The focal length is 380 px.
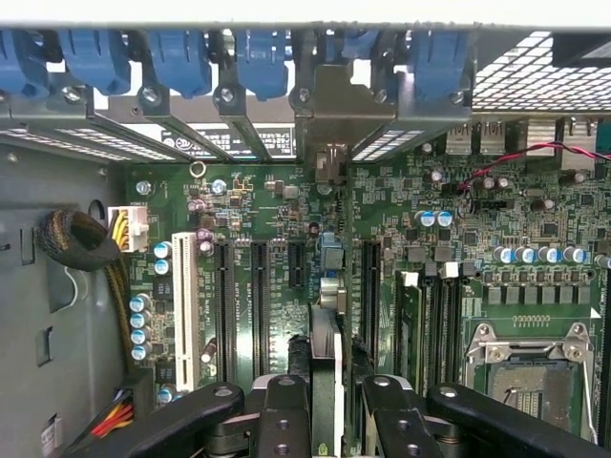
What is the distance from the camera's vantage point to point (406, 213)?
21.0 centimetres

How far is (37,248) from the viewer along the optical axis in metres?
0.15

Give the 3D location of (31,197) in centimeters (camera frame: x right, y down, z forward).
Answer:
(-10.6, -1.4, 14.4)

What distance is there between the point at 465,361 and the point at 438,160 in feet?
0.38

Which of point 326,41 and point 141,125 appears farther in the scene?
point 141,125

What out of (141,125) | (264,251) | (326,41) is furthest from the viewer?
(264,251)

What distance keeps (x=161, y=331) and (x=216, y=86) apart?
0.521ft

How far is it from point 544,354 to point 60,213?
0.26 m

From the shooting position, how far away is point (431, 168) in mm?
209

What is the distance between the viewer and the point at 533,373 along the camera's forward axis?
21.7cm

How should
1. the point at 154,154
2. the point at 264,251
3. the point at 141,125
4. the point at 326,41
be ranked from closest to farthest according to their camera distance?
the point at 326,41, the point at 141,125, the point at 154,154, the point at 264,251

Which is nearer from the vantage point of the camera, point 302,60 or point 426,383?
point 302,60

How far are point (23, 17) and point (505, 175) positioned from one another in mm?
217

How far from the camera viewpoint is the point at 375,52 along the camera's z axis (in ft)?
0.31

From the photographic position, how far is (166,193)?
20.7 cm

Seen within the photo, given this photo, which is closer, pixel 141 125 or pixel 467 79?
pixel 467 79

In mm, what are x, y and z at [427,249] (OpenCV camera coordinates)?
(69, 9, 212)

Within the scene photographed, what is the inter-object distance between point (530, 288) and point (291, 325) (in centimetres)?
13.6

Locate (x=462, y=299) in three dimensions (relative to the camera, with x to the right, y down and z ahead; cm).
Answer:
(9.0, 3.8, 21.4)

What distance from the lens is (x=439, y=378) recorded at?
0.22 meters

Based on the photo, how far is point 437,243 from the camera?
0.21 meters

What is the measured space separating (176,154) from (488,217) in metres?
0.17

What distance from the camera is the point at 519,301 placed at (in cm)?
21.2
